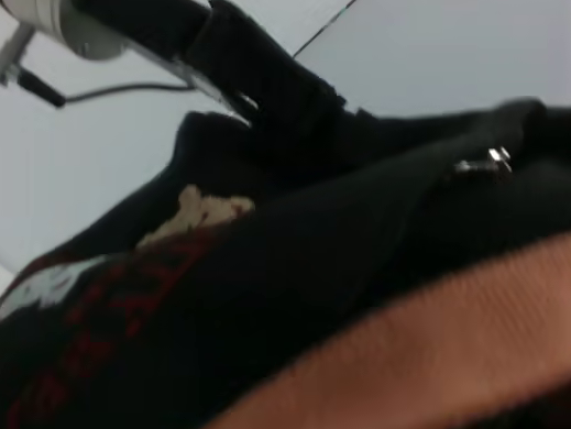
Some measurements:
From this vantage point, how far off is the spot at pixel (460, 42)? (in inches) ~31.7in
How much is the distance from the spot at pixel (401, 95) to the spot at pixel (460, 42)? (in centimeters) ~9.6cm
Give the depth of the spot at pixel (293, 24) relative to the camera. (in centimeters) ~87.2cm
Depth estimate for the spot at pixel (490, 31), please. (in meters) ~0.797m
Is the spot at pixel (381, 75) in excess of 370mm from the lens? yes
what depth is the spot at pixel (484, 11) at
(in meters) ~0.815m
